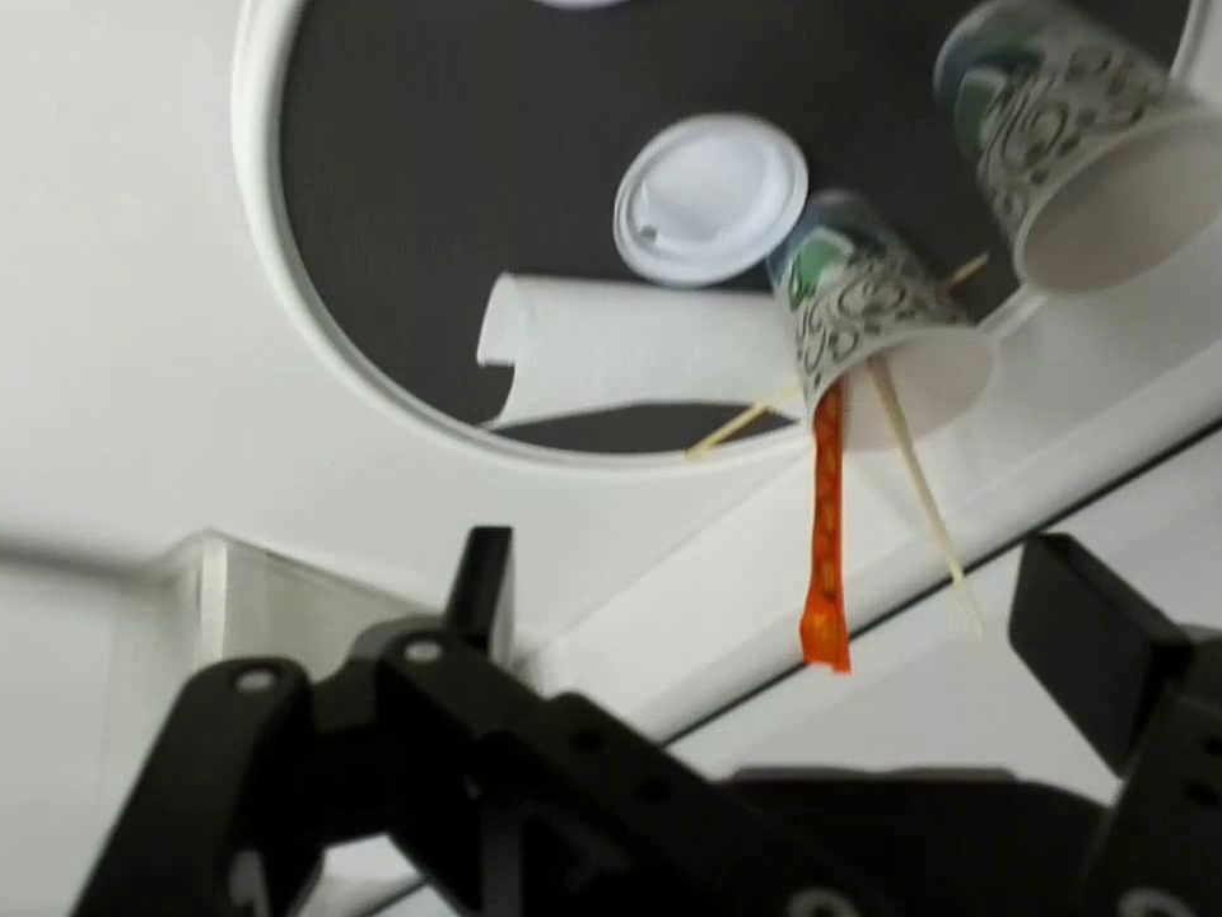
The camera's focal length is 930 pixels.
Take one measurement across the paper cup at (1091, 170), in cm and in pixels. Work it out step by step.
Actual size ≈ 12.4 cm
Opposite edges: (940, 56), (1185, 242)
Size in the image = √((1185 - 940)² + (242 - 56)²) = 308 px
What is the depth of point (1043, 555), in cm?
15.0
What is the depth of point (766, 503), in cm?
70.8
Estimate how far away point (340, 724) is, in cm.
11.0
